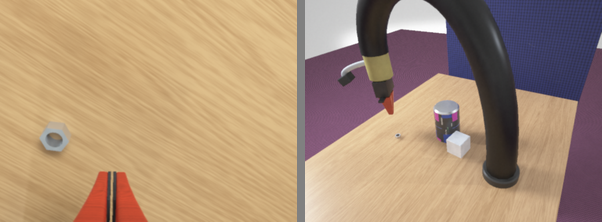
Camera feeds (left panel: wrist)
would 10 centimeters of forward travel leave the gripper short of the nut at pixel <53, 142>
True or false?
false
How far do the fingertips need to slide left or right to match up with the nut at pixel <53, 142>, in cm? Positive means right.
-3.8
